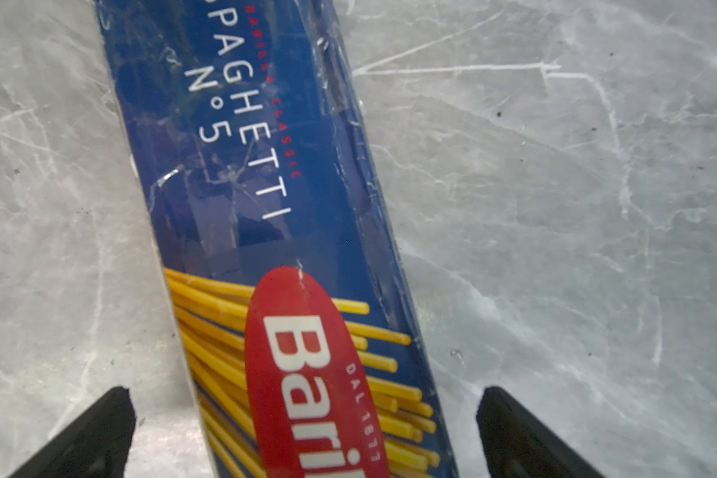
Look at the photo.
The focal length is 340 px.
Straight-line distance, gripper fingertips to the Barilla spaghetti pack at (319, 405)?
0.5 centimeters

